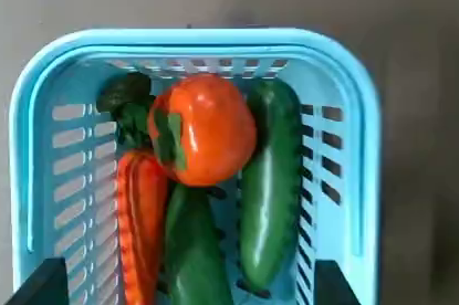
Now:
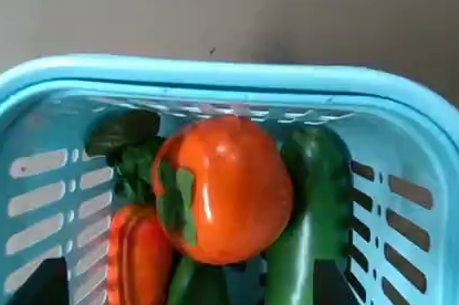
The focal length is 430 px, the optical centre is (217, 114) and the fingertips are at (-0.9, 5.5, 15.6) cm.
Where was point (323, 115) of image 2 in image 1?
[272, 66]
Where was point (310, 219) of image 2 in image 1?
[270, 148]
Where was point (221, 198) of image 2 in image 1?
[203, 134]
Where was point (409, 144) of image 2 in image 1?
[327, 79]
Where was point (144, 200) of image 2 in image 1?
[142, 146]
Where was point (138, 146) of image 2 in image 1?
[135, 103]
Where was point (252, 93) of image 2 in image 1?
[219, 48]
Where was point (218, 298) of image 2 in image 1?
[205, 215]
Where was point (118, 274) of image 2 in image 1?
[126, 202]
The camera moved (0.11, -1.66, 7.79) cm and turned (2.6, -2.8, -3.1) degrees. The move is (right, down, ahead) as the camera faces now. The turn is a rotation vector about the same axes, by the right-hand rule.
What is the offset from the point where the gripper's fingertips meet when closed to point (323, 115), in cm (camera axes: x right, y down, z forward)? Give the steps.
Match in image 1: (272, 66)
Lens distortion: small
Corrected for the turn = (272, 66) rotated by (-2.6, 2.8, 3.1) degrees = (295, 89)
Shift in x = 295 - 323 = -28 px
Pixels from centre = 295 - 217 = 78 px
Depth = (focal length · move right - pixels from centre · move ahead) / shift = (430 · 0.11 - 78 · 7.79) / (-28) = (47.3 - 607.62) / (-28) = -560.32 / (-28) = 20.0 cm
Right of the camera = (x - centre x) · depth / focal length = (323 - 217) · 20.0 / 430 = 4.9 cm
Down from the camera = (y - centre y) · depth / focal length = (115 - 114) · 20.0 / 430 = 0.0 cm
From the fingertips = (right, down, depth) - fingertips = (4.9, 0.0, 20.0) - (-0.9, 5.5, 15.6) = (5.8, -5.5, 4.4) cm
Between the fingers? no
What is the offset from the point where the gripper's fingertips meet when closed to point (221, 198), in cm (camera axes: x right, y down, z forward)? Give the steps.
Match in image 1: (203, 134)
Lens distortion: small
Corrected for the turn = (203, 134) rotated by (-2.6, 2.8, 3.1) degrees = (222, 153)
Shift in y = 153 - 198 = -45 px
Pixels from centre = 153 - 114 = 39 px
Depth = (focal length · move down - pixels from centre · move ahead) / shift = (430 · (-1.66) - 39 · 7.79) / (-45) = (-713.8 - 303.81) / (-45) = -1017.61 / (-45) = 22.6 cm
Right of the camera = (x - centre x) · depth / focal length = (221 - 217) · 22.6 / 430 = 0.2 cm
Down from the camera = (y - centre y) · depth / focal length = (198 - 114) · 22.6 / 430 = 4.4 cm
From the fingertips = (right, down, depth) - fingertips = (0.2, 4.4, 22.6) - (-0.9, 5.5, 15.6) = (1.1, -1.1, 7.0) cm
Between the fingers? no
